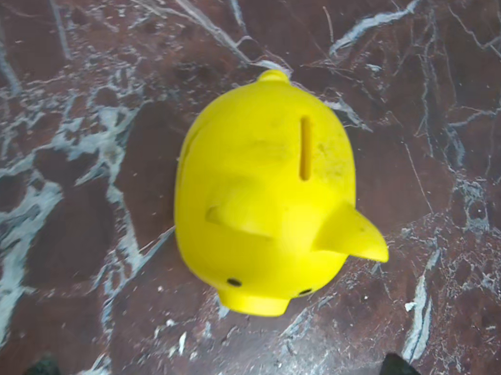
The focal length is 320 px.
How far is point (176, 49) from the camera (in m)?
0.253
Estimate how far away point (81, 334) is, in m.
0.200
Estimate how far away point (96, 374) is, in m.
0.197
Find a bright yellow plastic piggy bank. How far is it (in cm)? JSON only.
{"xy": [269, 221], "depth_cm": 13.3}
